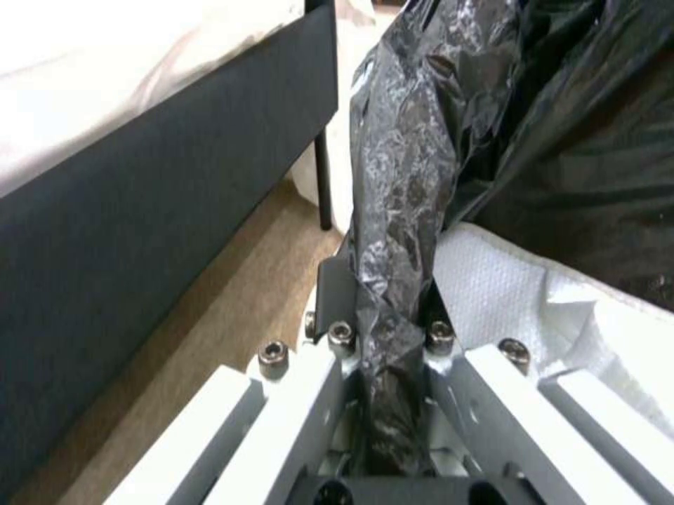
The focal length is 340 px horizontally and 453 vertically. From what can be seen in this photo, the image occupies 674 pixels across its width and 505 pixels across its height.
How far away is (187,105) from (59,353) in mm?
200

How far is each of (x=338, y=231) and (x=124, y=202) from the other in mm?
477

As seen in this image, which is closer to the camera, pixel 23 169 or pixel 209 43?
pixel 23 169

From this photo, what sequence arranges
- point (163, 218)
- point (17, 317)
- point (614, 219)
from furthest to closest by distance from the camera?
point (163, 218) > point (17, 317) > point (614, 219)

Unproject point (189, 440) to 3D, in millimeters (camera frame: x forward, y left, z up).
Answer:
(70, 30, -29)

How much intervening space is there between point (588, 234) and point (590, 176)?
3.0 cm

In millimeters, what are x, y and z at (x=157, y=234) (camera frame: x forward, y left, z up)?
(333, 173, 14)

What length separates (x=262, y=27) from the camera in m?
0.41

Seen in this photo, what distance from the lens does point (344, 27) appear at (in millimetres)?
573

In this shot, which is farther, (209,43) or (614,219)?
(209,43)

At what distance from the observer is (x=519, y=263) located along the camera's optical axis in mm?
233

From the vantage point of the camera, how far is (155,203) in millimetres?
325

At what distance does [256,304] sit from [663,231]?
0.55 m

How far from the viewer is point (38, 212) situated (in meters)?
0.24

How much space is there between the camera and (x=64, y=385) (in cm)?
27.9

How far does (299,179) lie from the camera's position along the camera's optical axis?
0.75m

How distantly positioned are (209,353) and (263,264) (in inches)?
6.95

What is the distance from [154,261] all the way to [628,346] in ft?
1.21

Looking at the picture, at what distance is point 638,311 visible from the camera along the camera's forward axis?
0.610 feet

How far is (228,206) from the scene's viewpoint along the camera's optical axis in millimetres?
419

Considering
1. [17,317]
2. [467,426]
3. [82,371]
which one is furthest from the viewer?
[82,371]

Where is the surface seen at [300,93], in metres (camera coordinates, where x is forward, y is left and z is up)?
(0.524, 0.053, 0.183)

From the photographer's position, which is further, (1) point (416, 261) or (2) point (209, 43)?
(2) point (209, 43)
